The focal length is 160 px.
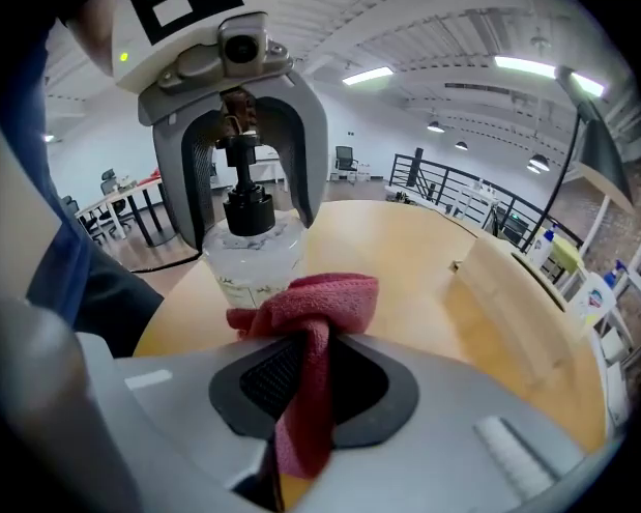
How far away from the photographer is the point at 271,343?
0.264 ft

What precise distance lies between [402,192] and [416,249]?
3203mm

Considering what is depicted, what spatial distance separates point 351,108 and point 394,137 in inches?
58.23

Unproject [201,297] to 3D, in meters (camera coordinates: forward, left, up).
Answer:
(0.179, 0.162, -0.057)

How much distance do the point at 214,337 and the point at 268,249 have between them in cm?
13.9

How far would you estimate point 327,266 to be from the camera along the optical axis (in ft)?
0.800

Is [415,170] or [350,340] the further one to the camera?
[415,170]

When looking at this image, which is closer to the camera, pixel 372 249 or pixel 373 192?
pixel 372 249

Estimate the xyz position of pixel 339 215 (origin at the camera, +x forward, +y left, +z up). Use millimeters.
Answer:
(408, -50, 111)

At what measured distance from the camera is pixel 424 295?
202 millimetres

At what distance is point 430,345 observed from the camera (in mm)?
144

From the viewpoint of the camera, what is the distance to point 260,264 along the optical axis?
86 millimetres

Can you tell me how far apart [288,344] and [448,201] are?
12.727 ft

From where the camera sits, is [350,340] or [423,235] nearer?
[350,340]

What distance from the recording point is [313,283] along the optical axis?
0.351ft

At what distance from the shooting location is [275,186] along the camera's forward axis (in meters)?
3.288

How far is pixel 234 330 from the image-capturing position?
0.152 metres

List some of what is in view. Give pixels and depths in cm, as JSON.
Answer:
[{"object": "red cloth", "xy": [321, 305], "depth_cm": 9.9}, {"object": "round table", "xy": [405, 251], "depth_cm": 28.9}]
